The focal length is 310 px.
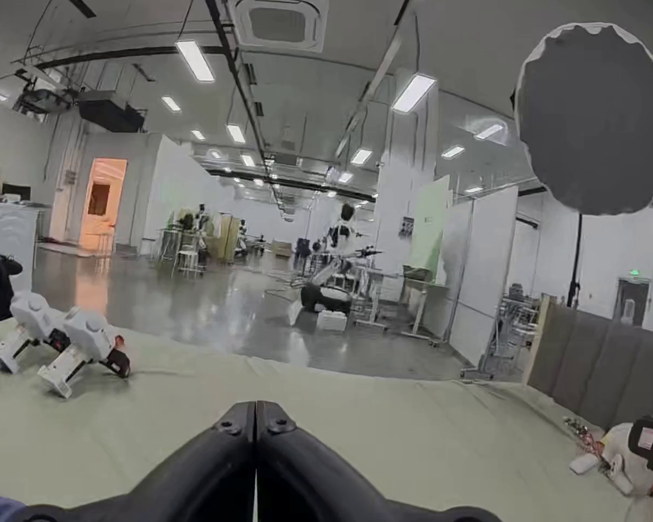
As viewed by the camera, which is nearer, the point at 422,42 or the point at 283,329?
the point at 283,329

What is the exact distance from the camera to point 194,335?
2407 mm

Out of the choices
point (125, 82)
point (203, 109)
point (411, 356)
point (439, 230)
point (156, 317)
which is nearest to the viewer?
point (156, 317)

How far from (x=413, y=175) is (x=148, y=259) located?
5843 millimetres

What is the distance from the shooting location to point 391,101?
6.375 meters

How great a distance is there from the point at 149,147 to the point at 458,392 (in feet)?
24.316

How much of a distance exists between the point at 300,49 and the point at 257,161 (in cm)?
473.0

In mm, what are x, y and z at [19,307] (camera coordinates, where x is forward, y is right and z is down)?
(459, -706, 108)

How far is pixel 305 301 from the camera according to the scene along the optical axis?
4147 mm

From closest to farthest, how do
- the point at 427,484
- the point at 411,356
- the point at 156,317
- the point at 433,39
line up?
the point at 427,484
the point at 156,317
the point at 411,356
the point at 433,39

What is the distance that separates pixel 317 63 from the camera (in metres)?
5.821

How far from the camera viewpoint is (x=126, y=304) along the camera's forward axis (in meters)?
2.729

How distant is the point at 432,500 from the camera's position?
1.395 feet

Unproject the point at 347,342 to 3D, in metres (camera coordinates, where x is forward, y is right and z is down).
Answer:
(3.139, 0.235, 0.836)

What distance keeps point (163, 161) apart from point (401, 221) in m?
5.410

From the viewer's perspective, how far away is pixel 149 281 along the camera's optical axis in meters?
4.025

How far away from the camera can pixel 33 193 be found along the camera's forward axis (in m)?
4.660

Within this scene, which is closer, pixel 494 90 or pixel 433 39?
pixel 433 39

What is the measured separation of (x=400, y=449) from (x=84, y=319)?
2.441 feet

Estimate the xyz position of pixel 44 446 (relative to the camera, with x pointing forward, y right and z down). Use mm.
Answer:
(278, -426, 304)

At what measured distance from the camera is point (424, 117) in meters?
6.068

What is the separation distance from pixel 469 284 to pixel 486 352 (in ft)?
2.893

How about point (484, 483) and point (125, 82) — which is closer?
point (484, 483)
